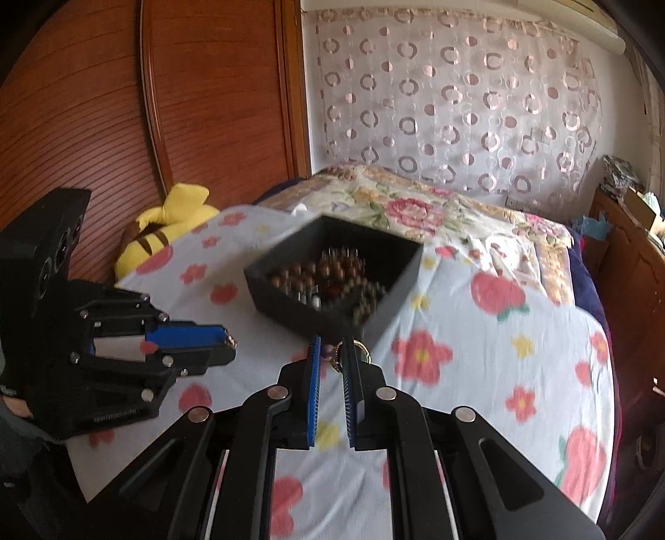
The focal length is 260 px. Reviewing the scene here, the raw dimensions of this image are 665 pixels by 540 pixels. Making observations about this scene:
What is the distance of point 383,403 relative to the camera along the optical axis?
0.074 m

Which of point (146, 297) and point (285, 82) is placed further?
point (285, 82)

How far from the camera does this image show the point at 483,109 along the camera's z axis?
124.9cm

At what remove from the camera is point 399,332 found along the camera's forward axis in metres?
0.232

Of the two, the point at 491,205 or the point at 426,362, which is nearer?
the point at 426,362

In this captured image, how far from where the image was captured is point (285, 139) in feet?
3.844

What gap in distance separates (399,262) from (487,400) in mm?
165

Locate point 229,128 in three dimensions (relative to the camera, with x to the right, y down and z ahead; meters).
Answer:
(-0.420, -0.625, 0.861)

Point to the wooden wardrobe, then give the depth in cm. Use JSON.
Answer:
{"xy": [145, 104], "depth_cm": 50.8}

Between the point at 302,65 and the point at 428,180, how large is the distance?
1474 millimetres

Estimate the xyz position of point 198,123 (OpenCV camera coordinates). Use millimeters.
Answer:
(-494, -583, 728)

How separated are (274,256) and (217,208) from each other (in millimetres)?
871

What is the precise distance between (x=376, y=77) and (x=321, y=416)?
2.140m

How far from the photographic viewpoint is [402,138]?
67.66 inches

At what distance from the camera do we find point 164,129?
24.40 inches

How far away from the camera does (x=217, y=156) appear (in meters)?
0.871

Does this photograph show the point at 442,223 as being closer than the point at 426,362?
No

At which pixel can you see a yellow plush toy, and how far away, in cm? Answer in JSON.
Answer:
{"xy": [166, 232], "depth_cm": 61.6}

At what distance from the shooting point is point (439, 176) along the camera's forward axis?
5.776 feet
